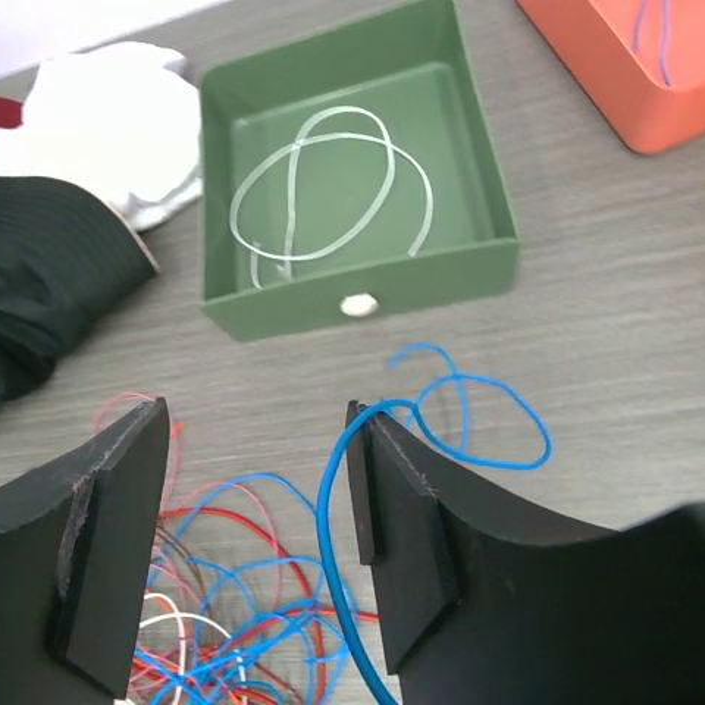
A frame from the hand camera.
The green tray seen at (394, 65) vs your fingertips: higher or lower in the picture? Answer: higher
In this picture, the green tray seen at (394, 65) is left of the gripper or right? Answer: right
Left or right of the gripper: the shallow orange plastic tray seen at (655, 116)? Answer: right
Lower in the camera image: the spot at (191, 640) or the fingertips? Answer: the spot at (191, 640)
